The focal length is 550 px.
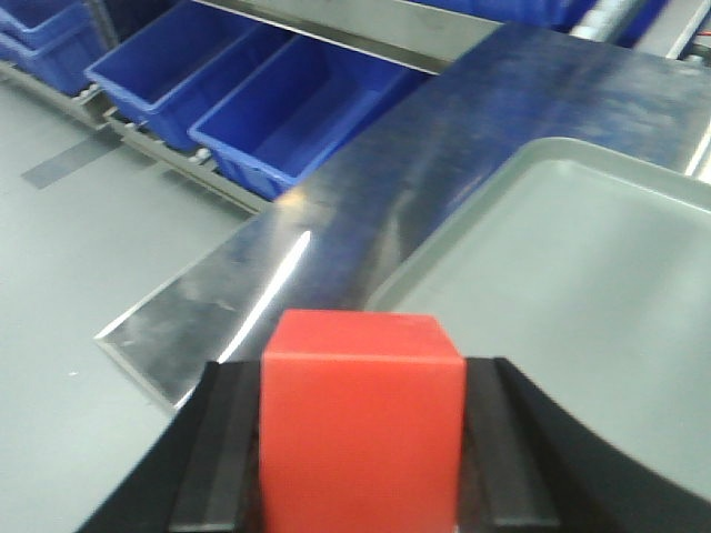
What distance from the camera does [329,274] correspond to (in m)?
0.37

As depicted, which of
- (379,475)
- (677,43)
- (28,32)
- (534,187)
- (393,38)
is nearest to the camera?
(379,475)

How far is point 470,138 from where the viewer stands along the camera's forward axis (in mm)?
457

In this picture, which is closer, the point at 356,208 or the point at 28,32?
the point at 356,208

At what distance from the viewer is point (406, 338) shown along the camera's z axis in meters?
0.10

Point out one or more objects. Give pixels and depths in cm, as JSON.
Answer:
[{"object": "shallow grey tray", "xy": [578, 268], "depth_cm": 35.2}, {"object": "bright red block", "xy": [361, 416], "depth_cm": 9.2}]

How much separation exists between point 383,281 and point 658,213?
0.19m

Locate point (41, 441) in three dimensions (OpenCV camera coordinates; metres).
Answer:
(-0.597, 0.373, 1.076)

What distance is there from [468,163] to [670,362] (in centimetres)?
20.3

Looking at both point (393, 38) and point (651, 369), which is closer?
point (651, 369)

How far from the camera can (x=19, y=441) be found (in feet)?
3.54

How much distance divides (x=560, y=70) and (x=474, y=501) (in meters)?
0.51

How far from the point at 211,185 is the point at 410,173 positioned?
3.401 feet

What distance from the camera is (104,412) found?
43.58 inches

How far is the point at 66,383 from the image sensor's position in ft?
3.79

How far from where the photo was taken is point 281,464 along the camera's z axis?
0.09 meters

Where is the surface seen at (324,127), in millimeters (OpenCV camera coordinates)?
(-62, -297, 1336)

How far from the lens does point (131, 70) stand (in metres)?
1.49
